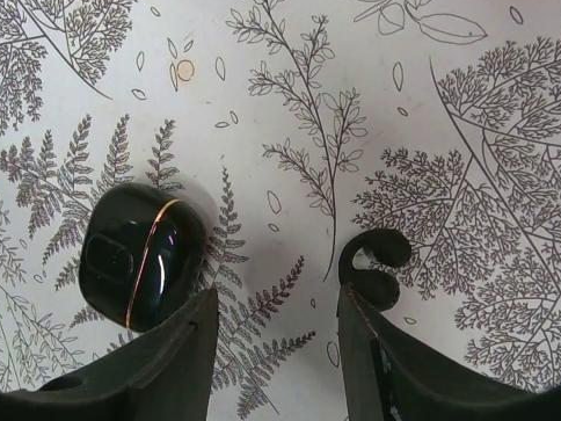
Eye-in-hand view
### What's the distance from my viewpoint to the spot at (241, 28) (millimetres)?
I'd say 164 mm.

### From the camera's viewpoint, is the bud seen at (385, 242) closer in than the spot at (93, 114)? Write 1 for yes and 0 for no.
1

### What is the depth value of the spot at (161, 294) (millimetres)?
Its depth is about 161 mm.

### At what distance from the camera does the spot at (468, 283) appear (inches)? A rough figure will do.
Its depth is about 6 in.

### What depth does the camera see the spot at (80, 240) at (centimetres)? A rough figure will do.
It's 19 cm away.

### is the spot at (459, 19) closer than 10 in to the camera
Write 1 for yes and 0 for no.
1

